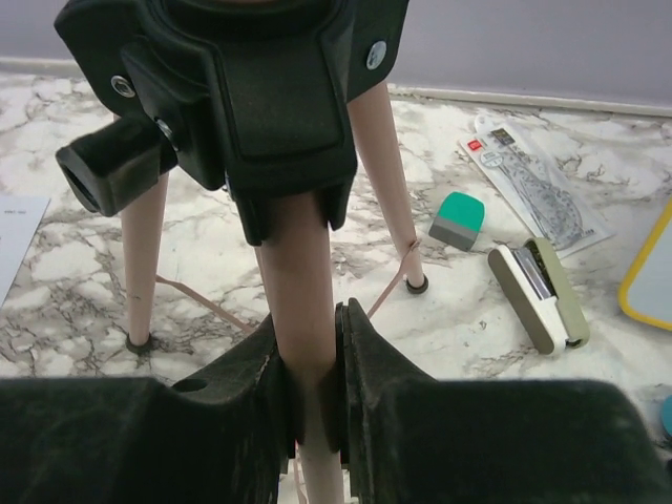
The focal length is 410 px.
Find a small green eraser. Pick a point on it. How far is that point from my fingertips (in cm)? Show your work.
Where the fingertips would meet: pixel (323, 309), depth ≈ 14.9 cm
Small green eraser: pixel (461, 219), depth ≈ 39.4 cm
Forward = object depth − fingertip depth = 39.4 − 14.9 = 24.5 cm
Right of the fingertips ≈ 12.3 cm
Down from the fingertips ≈ -5.3 cm
Total distance = √(forward² + right² + down²) = √(24.5² + 12.3² + (-5.3)²) = 27.9 cm
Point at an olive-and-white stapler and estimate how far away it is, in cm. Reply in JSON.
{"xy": [541, 295], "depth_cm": 35.4}
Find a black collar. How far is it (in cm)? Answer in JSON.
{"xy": [264, 95], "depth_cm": 5.4}
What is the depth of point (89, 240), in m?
0.38
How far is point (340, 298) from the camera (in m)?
0.37
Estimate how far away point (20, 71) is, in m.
0.50
